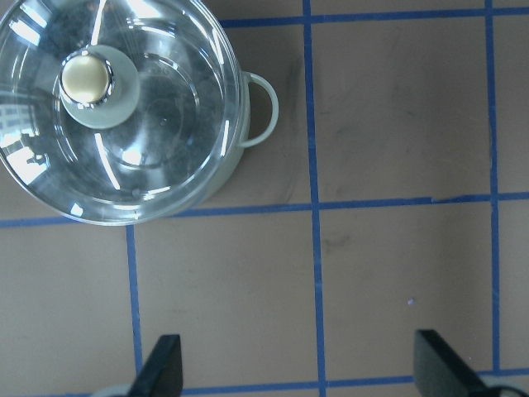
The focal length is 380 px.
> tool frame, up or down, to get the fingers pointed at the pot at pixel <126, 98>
up
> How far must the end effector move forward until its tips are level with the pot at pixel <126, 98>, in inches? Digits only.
6.7
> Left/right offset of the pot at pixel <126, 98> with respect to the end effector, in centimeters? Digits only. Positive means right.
-13.0
